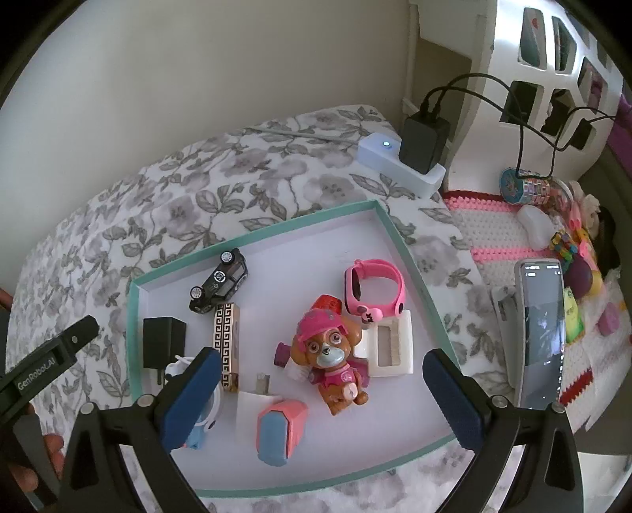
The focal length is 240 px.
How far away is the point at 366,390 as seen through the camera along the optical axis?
18.5 centimetres

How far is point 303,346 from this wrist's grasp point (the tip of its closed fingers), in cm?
2.8

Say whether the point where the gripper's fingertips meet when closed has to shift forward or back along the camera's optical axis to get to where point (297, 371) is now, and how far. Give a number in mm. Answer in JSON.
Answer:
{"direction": "forward", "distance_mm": 39}

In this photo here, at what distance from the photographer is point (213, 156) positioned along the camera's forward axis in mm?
347

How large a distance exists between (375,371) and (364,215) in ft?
0.510

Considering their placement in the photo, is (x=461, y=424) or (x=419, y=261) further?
(x=419, y=261)

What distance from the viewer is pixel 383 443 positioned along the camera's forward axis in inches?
6.43

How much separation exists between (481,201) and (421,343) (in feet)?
0.750

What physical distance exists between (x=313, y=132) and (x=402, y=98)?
0.254m

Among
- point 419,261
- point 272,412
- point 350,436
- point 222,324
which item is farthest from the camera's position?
point 419,261

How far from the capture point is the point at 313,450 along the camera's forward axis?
16.6cm

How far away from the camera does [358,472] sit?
0.472 ft

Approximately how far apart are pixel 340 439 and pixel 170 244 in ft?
0.969

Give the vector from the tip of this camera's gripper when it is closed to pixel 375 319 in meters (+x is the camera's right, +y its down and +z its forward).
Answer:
(0.040, -0.006, 0.046)

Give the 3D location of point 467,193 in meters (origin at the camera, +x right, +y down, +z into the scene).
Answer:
(0.202, -0.117, 0.276)

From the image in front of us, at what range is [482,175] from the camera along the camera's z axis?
0.869 feet

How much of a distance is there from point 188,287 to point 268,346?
115mm

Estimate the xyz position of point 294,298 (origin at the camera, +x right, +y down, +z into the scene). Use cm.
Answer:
(-2.4, 1.8, 22.5)

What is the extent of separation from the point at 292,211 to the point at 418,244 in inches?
5.81

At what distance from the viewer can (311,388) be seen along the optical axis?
18.9cm

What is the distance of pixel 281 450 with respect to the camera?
0.365 ft

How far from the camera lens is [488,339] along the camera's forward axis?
0.192 metres

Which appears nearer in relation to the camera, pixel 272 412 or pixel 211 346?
pixel 272 412

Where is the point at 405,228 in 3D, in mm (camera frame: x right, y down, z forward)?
(94, -55, 253)

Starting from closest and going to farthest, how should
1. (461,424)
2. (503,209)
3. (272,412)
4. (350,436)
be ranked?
(461,424) < (272,412) < (350,436) < (503,209)

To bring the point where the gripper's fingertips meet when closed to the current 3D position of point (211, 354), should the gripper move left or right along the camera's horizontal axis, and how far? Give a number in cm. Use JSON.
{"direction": "left", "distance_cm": 4.8}

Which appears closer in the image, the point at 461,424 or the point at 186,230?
the point at 461,424
